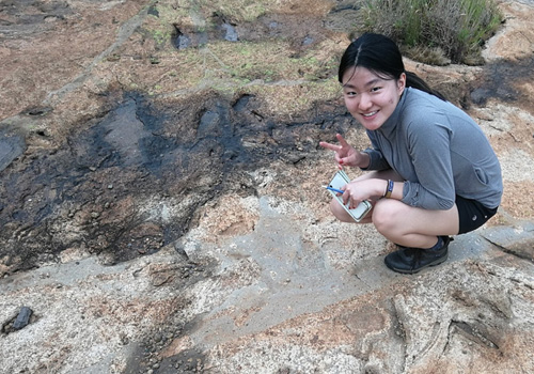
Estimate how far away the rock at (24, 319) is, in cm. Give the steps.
Opposite edges: (26, 306), (17, 330)
Physical span ≈ 11.0 cm
Span in pixels = √((26 - 17)² + (330 - 306)²) = 26 px
Focal length ≈ 480 px
Depth = focal length · physical span / span in pixels = 480 · 11.0 / 26 = 203.1 cm
